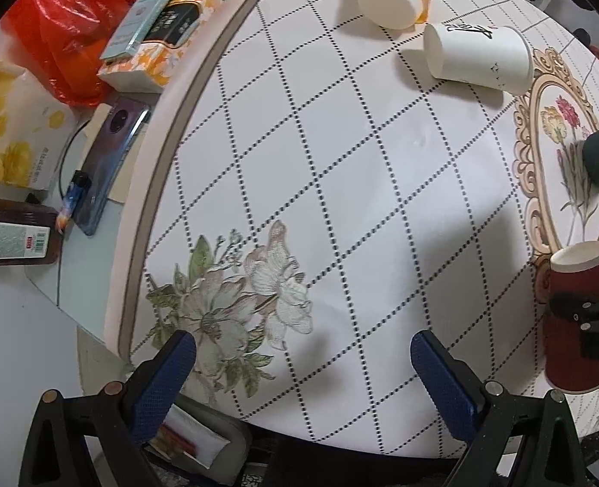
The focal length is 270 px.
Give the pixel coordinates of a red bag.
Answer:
[71,26]

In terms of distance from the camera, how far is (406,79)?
0.184 meters

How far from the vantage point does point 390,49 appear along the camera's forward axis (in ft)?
0.614

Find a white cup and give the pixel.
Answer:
(478, 57)

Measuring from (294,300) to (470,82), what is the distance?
24.0 cm

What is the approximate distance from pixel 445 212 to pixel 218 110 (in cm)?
20.8

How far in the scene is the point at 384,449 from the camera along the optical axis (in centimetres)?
17.3

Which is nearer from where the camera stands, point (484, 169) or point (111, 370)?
point (484, 169)

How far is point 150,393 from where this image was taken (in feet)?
0.215

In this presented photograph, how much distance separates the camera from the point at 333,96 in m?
0.193

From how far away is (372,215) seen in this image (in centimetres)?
18.6

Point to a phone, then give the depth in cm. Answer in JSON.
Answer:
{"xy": [114, 160], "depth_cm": 21.7}

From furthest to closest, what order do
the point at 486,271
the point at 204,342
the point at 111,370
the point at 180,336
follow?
the point at 111,370 → the point at 204,342 → the point at 486,271 → the point at 180,336

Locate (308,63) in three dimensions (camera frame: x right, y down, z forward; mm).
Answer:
(8, -161, 197)

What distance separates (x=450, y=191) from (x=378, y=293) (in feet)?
0.321

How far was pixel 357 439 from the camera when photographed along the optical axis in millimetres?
177

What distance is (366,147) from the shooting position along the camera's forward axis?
7.40 inches

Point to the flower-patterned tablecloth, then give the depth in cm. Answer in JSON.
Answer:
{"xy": [343, 177], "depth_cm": 19.0}

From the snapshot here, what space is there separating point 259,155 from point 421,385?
0.226 m

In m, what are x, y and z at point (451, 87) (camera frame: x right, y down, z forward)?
(0.136, -0.143, 0.178)
